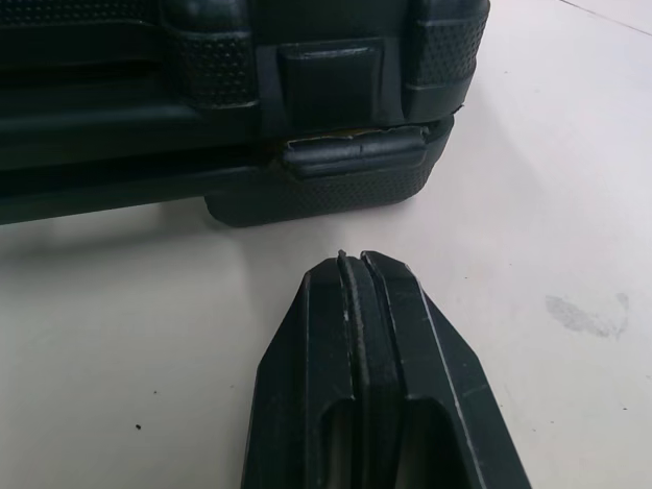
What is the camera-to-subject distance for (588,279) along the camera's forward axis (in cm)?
11.3

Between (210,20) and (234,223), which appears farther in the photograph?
(234,223)

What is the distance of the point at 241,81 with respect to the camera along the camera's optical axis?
69 mm

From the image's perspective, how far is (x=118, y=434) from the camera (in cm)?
8.4

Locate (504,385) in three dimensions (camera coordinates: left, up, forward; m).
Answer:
(-0.042, -0.033, 0.095)

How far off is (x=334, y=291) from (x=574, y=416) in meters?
0.066

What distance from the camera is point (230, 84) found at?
69 mm

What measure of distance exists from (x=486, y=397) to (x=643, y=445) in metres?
0.060

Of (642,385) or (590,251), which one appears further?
(590,251)

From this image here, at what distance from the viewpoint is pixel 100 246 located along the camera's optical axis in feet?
0.348

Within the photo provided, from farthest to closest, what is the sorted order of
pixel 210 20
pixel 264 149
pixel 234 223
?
pixel 234 223 > pixel 264 149 > pixel 210 20

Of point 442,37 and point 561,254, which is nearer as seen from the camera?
point 442,37

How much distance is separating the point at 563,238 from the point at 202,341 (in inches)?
4.18

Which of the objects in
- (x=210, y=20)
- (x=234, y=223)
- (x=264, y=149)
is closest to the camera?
(x=210, y=20)

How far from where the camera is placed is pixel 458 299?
0.349 feet

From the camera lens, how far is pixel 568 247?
11.9 cm

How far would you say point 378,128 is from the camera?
0.280 feet

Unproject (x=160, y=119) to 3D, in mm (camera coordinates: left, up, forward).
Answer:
(29, 22, 70)

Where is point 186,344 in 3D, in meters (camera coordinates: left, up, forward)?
(0.032, -0.023, 0.093)

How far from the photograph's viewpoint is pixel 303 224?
0.378 ft

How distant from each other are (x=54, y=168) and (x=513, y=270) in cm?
11.2

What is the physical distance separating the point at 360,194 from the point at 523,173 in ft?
0.216

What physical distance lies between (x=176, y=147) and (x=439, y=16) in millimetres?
52
